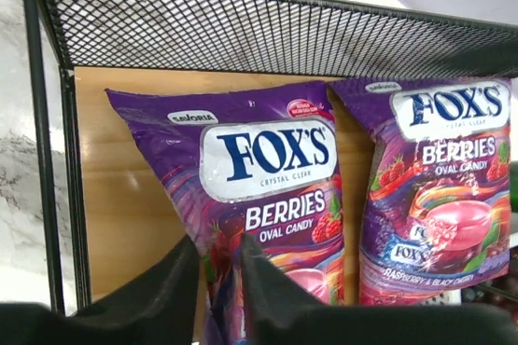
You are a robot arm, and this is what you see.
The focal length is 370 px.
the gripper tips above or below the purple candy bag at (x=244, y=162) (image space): below
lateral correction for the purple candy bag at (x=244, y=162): right
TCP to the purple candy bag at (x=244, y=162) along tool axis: 3.0 centimeters
